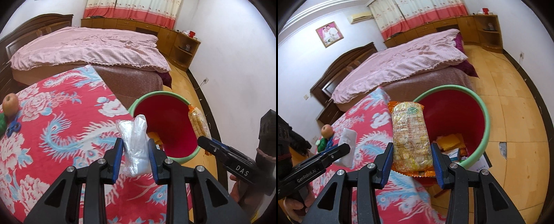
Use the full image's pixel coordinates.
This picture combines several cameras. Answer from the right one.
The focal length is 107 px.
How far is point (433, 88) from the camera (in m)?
0.31
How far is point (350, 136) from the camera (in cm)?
16.6
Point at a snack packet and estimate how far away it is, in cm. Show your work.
Pixel: (411, 136)
Opposite edges: (393, 139), (428, 139)
Size in pixels = 428 − 393 = 35 px
True size ≈ 4.0 cm
Distance = focal length × true size / size in pixels = 107 × 4.0 / 35 = 12.2 cm
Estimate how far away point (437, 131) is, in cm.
41.5
